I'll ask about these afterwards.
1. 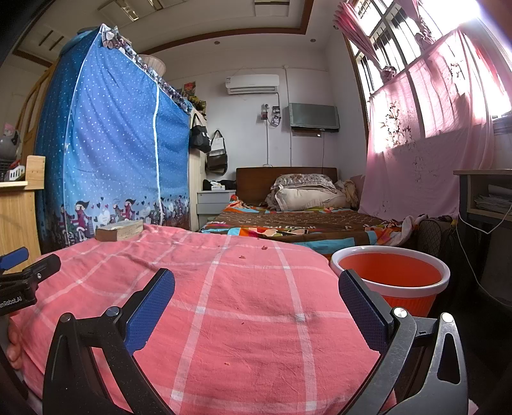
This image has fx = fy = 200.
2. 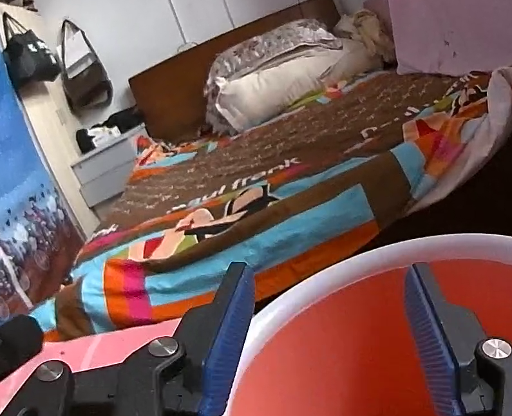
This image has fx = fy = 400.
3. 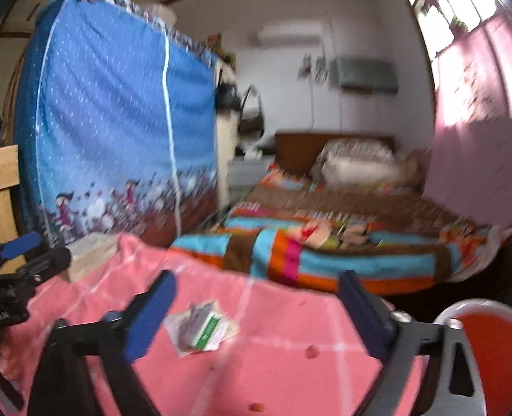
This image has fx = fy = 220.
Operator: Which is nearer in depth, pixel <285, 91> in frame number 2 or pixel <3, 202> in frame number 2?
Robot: Pixel <3, 202> in frame number 2, I think.
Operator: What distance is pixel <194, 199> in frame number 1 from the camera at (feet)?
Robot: Roughly 7.4 ft.
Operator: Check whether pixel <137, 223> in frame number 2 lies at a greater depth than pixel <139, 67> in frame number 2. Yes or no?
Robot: No
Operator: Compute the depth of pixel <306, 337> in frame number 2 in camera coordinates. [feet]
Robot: It's about 1.1 ft away.
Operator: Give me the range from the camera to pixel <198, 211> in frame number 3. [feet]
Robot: That's 4.9 ft.
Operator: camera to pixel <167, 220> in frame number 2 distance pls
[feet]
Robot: Pixel <167, 220> in frame number 2 sits about 3.2 ft away.
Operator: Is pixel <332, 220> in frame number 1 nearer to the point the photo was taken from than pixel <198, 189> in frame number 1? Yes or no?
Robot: Yes
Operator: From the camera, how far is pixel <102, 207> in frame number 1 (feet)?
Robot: I'd say 2.5 ft.
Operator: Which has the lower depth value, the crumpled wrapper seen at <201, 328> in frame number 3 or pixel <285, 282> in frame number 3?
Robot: The nearer one is the crumpled wrapper seen at <201, 328> in frame number 3.
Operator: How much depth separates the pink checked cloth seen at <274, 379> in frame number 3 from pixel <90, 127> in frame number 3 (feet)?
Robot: 1.6 ft farther.
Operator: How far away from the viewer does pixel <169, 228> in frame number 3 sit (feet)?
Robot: Roughly 3.8 ft from the viewpoint.
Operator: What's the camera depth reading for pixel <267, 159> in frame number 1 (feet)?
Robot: Approximately 8.9 ft.
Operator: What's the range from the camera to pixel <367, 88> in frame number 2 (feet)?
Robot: It's roughly 5.0 ft from the lens.
